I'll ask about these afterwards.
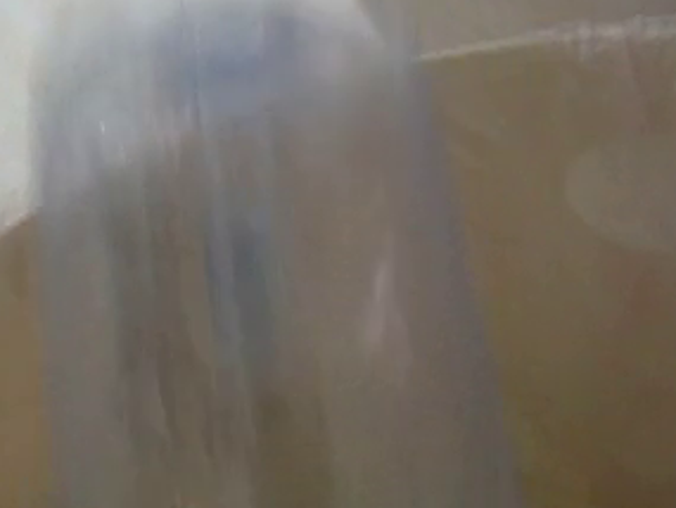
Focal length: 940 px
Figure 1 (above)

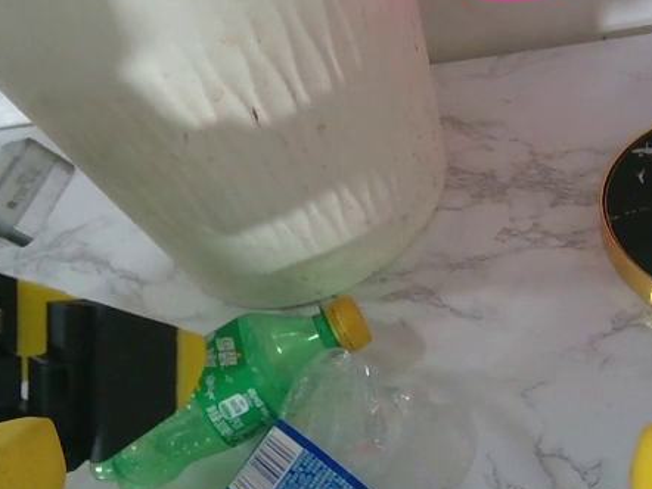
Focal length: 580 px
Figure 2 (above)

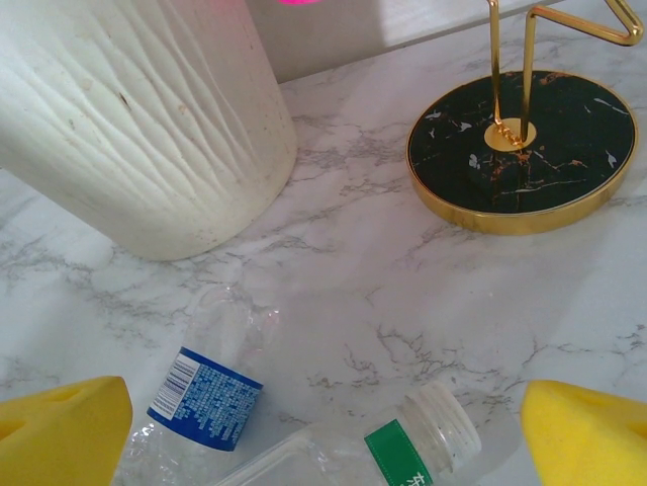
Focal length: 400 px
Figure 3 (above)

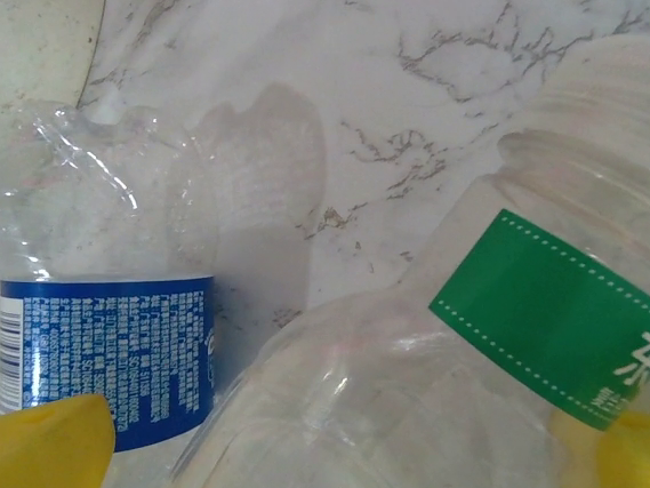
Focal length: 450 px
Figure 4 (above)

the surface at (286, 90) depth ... 143mm
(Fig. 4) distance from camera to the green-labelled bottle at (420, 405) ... 103mm
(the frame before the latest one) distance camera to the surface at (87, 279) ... 396mm
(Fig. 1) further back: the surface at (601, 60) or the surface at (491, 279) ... The surface at (491, 279)
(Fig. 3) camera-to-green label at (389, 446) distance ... 185mm
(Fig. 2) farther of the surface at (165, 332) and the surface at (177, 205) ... The surface at (177, 205)
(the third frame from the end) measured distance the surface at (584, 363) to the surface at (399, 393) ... 98mm
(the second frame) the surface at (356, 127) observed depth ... 297mm
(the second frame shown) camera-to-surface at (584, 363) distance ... 293mm
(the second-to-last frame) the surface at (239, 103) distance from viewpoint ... 280mm
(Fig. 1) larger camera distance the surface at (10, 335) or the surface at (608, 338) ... The surface at (608, 338)
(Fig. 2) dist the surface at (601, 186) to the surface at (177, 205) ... 241mm
